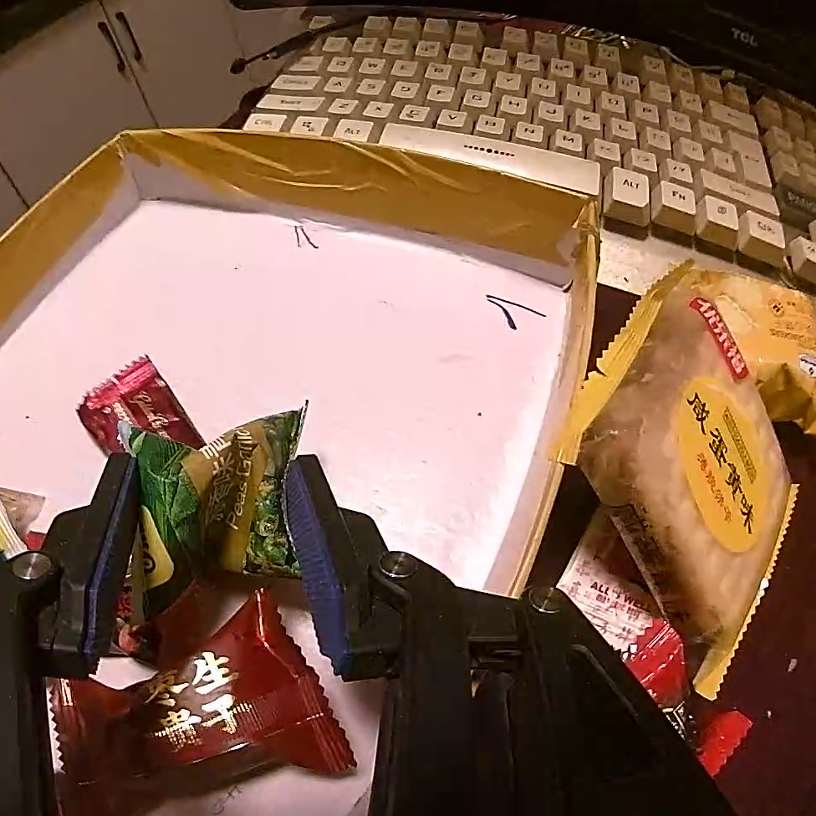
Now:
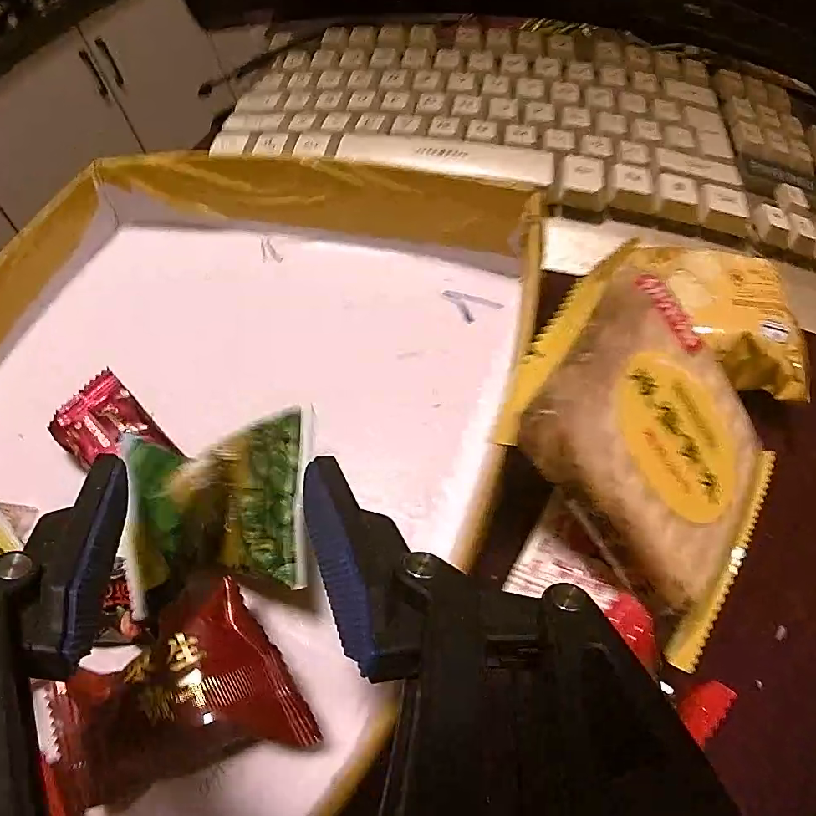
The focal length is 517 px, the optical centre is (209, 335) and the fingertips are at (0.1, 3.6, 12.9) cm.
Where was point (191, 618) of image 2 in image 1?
[220, 633]
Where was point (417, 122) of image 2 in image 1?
[463, 118]
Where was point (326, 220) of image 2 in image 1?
[366, 210]
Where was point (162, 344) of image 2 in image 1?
[187, 329]
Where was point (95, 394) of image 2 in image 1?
[130, 380]
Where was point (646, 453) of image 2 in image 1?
[698, 480]
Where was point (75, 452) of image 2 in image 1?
[100, 438]
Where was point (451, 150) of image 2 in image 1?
[497, 150]
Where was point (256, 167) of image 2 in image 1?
[295, 147]
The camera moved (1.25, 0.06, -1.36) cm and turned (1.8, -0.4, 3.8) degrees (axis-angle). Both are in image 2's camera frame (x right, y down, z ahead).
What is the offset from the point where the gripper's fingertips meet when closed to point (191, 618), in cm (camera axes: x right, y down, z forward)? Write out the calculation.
Same point in image 1: (220, 633)
Lens distortion: too large to triangulate
Estimated depth ≈ 11.7 cm
Right of the camera ≈ -0.5 cm
Down from the camera ≈ 7.2 cm
Offset = (right, down, depth) − fingertips = (-0.5, 7.2, 11.7) − (0.1, 3.6, 12.9) = (-0.6, 3.6, -1.2) cm
If I closed now, would that point be between the fingertips? no
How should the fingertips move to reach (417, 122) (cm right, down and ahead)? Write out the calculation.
Same point in image 1: (463, 118)
Lens distortion: too large to triangulate
Estimated depth ≈ 22.1 cm
Right of the camera ≈ 10.1 cm
Down from the camera ≈ -10.4 cm
Offset = (right, down, depth) − fingertips = (10.1, -10.4, 22.1) − (0.1, 3.6, 12.9) = (10.0, -14.0, 9.2) cm
If I closed now, would that point be between the fingertips? no
